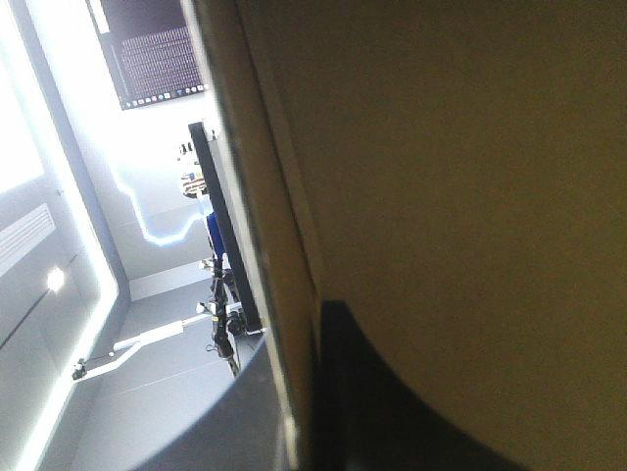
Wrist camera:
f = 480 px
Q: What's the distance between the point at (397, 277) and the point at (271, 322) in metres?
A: 0.055 m.
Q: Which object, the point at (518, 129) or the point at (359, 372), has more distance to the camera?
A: The point at (518, 129).
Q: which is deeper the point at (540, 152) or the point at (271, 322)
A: The point at (540, 152).
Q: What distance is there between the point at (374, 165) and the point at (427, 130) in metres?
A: 0.016 m.
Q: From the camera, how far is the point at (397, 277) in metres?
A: 0.134 m.
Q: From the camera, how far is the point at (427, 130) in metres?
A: 0.126 m.
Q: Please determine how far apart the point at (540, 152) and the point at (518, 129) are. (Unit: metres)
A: 0.009 m.
